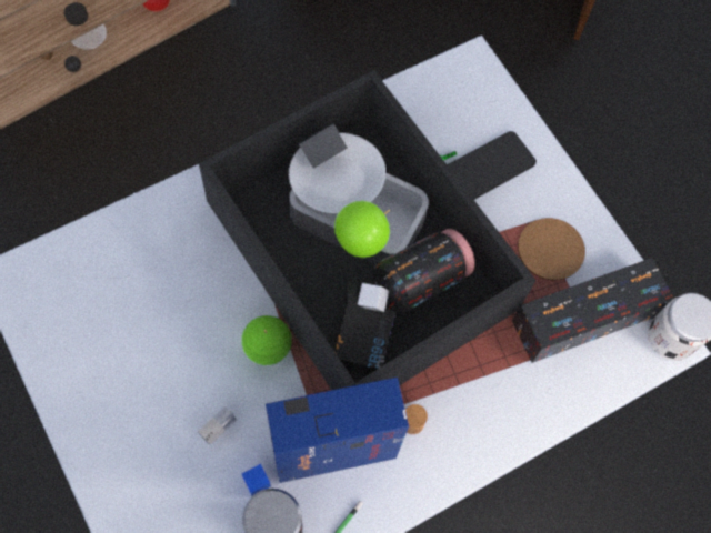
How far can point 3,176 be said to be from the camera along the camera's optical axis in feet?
7.806

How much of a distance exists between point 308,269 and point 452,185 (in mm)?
249

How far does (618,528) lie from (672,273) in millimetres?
635

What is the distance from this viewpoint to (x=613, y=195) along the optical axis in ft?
7.967

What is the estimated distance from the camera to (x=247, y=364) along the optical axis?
1.386m

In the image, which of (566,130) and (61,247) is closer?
(61,247)

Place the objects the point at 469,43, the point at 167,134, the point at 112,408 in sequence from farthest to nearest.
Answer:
the point at 167,134 > the point at 469,43 > the point at 112,408

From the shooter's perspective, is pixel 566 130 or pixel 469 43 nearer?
pixel 469 43

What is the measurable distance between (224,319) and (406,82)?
19.51 inches

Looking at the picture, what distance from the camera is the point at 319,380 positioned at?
4.529ft

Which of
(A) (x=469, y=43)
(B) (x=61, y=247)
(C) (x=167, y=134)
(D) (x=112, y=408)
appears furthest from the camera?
(C) (x=167, y=134)

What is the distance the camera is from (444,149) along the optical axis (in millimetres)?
1536

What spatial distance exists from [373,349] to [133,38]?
4.946 feet

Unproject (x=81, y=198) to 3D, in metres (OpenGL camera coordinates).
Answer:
(-0.669, 0.167, -2.365)

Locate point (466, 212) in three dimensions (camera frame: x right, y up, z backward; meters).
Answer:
(0.158, 0.077, -1.387)

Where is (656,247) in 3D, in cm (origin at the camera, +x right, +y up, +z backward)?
(73.8, 4.8, -237.8)

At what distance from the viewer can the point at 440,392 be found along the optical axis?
138.2cm

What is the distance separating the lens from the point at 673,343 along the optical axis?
1358 millimetres

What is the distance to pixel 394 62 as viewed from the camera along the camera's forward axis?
8.382 ft

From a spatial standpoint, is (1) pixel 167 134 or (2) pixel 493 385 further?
(1) pixel 167 134

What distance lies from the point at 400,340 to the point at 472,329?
0.115 metres

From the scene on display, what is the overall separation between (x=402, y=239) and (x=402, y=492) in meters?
0.378

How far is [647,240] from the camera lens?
238.4cm
